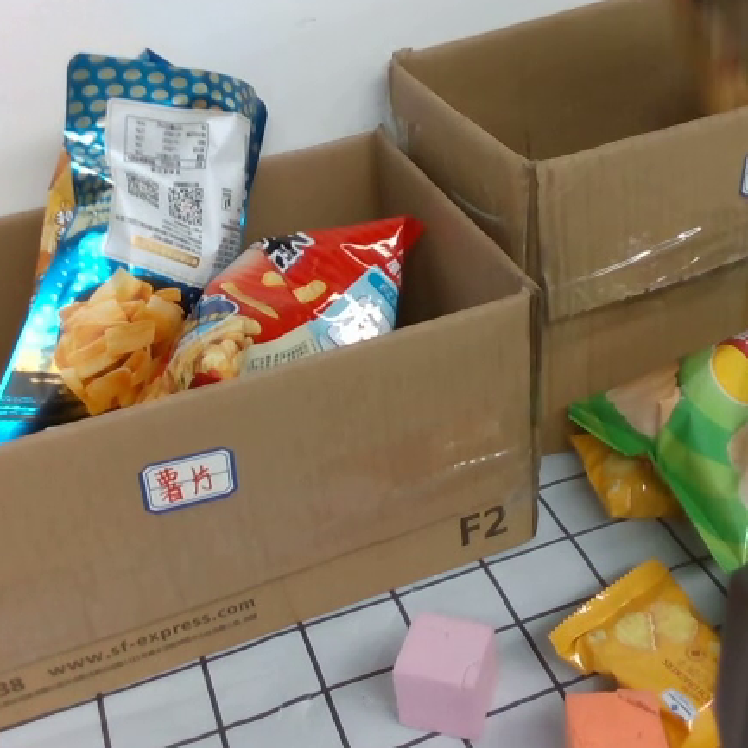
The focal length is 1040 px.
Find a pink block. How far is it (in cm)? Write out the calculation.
Location: (446, 665)
Edges: (433, 730), (456, 621)
Span in the image = √((456 - 433)² + (730 - 621)²) = 111 px
Actual span ≈ 4.7 cm
Distance from the camera = focal length × actual span / span in the image = 1040 × 4.7 / 111 = 44.0 cm
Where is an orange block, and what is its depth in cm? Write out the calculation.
Location: (615, 738)
Edges: (567, 733), (664, 733)
Span in the image = 664 - 567 = 97 px
Actual span ≈ 3.7 cm
Distance from the camera = focal length × actual span / span in the image = 1040 × 3.7 / 97 = 39.7 cm
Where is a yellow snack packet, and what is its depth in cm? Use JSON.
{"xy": [638, 634], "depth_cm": 45.2}
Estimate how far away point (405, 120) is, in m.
0.603
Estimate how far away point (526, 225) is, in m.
0.494
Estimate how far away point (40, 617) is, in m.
0.446
